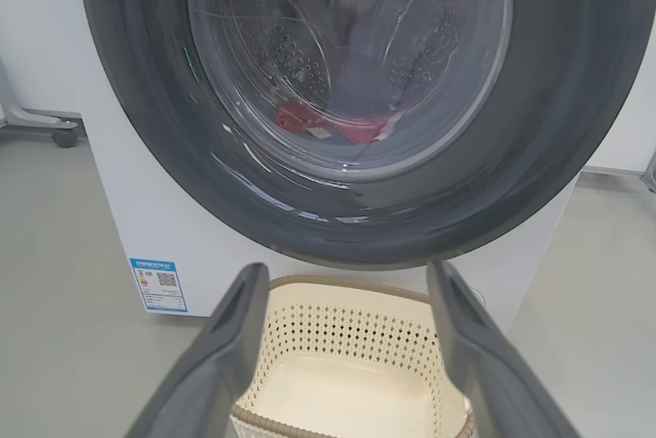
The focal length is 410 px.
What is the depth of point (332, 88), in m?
0.49
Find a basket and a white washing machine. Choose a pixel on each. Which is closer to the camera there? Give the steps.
Basket: at (350, 414), depth ≈ 55.0 cm
White washing machine: at (350, 72), depth ≈ 47.6 cm
Depths: 47.6 < 55.0
Closer: white washing machine
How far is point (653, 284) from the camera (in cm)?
83.8
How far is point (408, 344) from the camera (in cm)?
58.0
